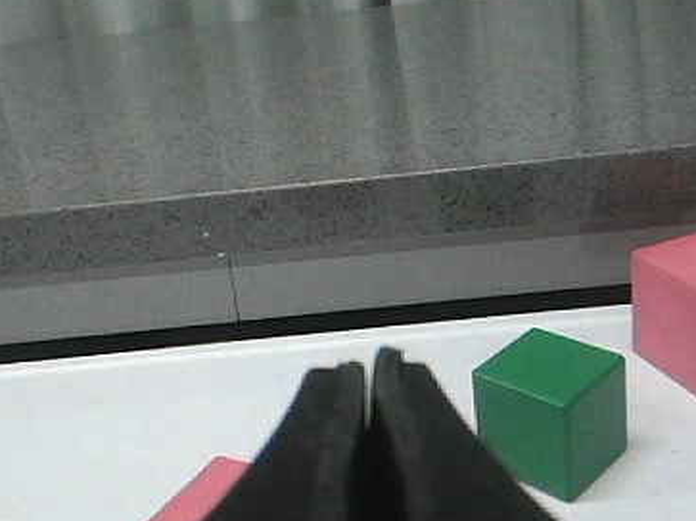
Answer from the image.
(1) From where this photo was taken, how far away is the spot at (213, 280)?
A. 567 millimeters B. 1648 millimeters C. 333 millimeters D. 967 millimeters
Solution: A. 567 millimeters
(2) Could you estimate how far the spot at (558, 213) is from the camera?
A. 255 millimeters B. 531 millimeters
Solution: B. 531 millimeters
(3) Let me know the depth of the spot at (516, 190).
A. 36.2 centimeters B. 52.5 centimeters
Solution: B. 52.5 centimeters
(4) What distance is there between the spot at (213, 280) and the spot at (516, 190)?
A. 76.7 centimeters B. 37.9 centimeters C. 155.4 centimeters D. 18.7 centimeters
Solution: D. 18.7 centimeters
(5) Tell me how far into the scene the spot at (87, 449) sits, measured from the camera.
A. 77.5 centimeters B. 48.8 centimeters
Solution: B. 48.8 centimeters
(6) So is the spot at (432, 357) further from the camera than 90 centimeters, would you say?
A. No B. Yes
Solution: A. No
